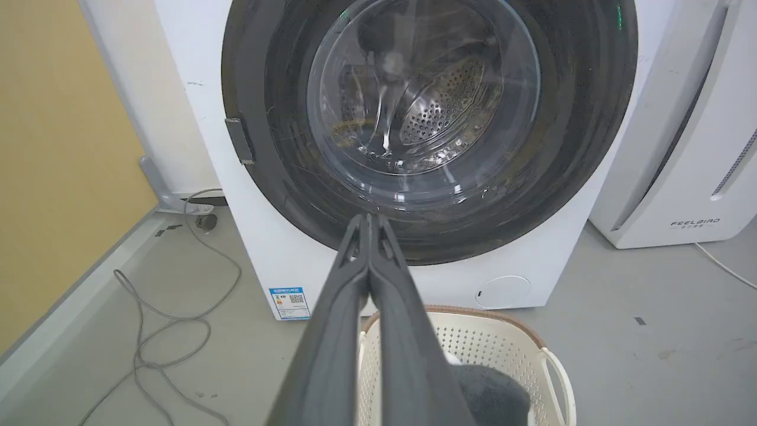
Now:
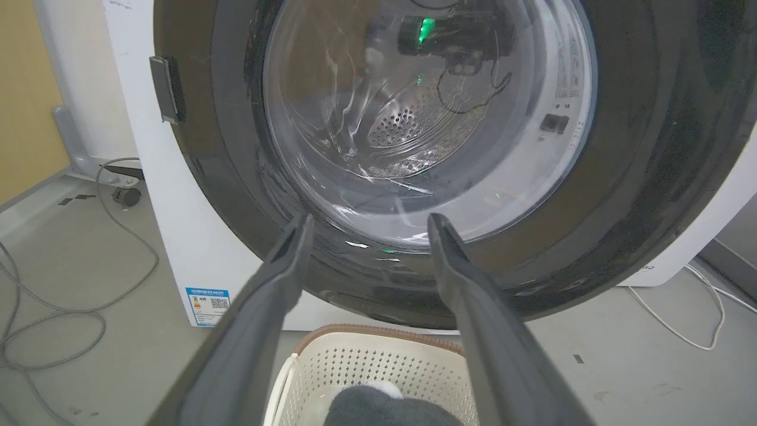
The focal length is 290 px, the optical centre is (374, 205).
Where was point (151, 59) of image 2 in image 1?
[226, 120]
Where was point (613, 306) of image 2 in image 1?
[677, 266]
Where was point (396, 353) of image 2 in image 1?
[451, 327]
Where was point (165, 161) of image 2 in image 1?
[243, 191]
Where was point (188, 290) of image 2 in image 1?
[271, 290]
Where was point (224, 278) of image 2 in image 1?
[299, 276]
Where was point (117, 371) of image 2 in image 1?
[226, 362]
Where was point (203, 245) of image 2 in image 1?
[278, 252]
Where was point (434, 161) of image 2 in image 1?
[459, 153]
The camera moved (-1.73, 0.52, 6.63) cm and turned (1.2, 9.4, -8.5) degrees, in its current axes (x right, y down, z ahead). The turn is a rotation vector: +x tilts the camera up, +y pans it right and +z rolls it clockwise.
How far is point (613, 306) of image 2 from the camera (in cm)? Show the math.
Match in image 1: (677, 266)
Lens distortion: too large to triangulate
Depth ≈ 78.3 cm
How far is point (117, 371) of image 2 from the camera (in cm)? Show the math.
Match in image 1: (226, 362)
Lens distortion: too large to triangulate
Depth ≈ 47.7 cm
